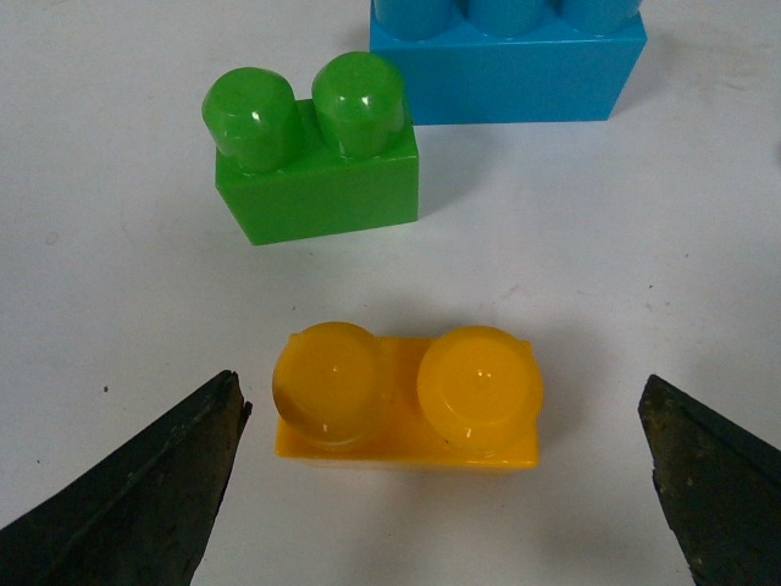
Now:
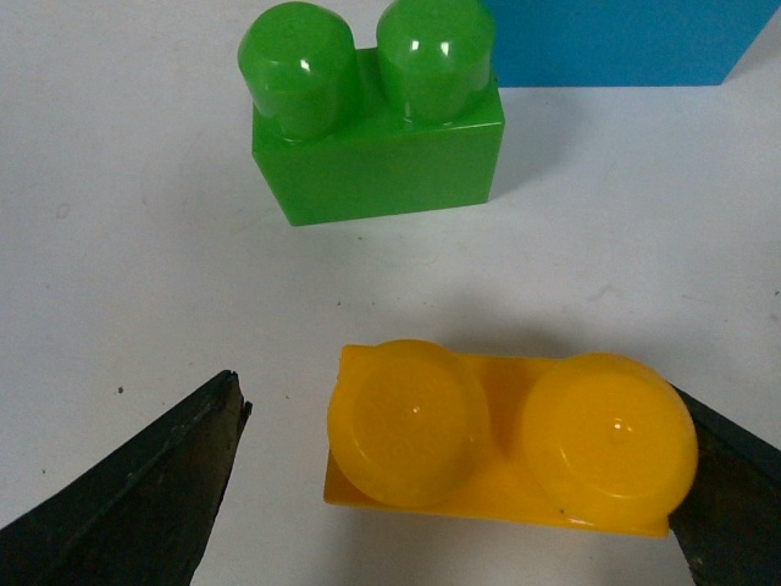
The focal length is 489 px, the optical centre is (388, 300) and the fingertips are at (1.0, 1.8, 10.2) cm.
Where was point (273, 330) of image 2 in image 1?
[238, 332]
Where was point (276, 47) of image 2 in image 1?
[231, 103]
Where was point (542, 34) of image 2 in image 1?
[456, 83]
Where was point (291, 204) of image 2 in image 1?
[251, 227]
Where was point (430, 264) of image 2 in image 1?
[369, 273]
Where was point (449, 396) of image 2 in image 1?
[360, 358]
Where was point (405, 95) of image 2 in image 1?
[338, 137]
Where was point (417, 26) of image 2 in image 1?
[342, 85]
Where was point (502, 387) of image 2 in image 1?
[411, 361]
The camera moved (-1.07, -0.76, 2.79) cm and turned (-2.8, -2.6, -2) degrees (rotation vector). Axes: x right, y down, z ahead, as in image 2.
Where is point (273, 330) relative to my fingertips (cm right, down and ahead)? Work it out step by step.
Match in image 1: (238, 332)
Lens distortion: small
Without the rotation = (238, 332) rotated by (2.8, 2.6, 2) degrees = (262, 303)
Shift in y = 303 - 330 = -27 px
Pixels from centre = 303 - 300 = 3 px
Depth = (focal length × move down - pixels from centre × move ahead) / shift = (489 × (-0.76) - 3 × 2.79) / (-27) = (-371.64 - 8.37) / (-27) = -380.01 / (-27) = 14.1 cm
Right of the camera = (x - centre x) × depth / focal length = (273 - 388) × 14.1 / 489 = -3.3 cm
Down from the camera = (y - centre y) × depth / focal length = (330 - 300) × 14.1 / 489 = 0.9 cm
From the fingertips = (right, down, depth) - fingertips = (-3.3, 0.9, 14.1) - (1.0, 1.8, 10.2) = (-4.3, -0.9, 3.9) cm
Is that point where the fingertips would close? no
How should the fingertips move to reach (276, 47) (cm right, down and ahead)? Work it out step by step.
Match in image 1: (231, 103)
Lens distortion: small
Without the rotation = (231, 103) rotated by (2.8, 2.6, 2) degrees = (259, 72)
Shift in y = 72 - 47 = 25 px
Pixels from centre = 72 - 300 = -228 px
Depth = (focal length × move down - pixels from centre × move ahead) / shift = (489 × (-0.76) - (-228) × 2.79) / 25 = (-371.64 - (-636.12)) / 25 = 264.48 / 25 = 10.6 cm
Right of the camera = (x - centre x) × depth / focal length = (276 - 388) × 10.6 / 489 = -2.4 cm
Down from the camera = (y - centre y) × depth / focal length = (47 - 300) × 10.6 / 489 = -5.5 cm
From the fingertips = (right, down, depth) - fingertips = (-2.4, -5.5, 10.6) - (1.0, 1.8, 10.2) = (-3.4, -7.3, 0.4) cm
Is that point where the fingertips would close? no
